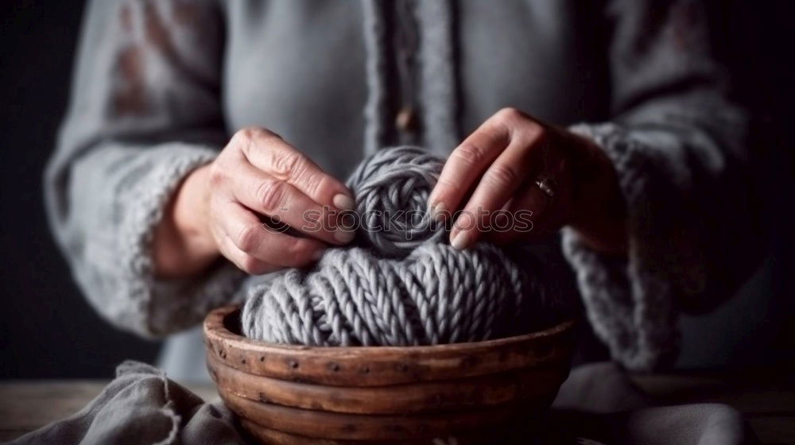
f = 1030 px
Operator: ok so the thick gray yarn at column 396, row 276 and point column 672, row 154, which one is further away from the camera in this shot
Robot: Point column 672, row 154, I'd say.
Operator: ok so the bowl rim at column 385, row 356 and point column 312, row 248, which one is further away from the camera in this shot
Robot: Point column 312, row 248, I'd say.
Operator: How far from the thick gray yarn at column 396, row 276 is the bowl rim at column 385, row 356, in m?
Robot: Around 0.082 m.
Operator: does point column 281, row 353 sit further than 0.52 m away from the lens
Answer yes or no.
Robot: yes
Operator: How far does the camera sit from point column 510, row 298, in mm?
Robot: Roughly 760 mm from the viewpoint.
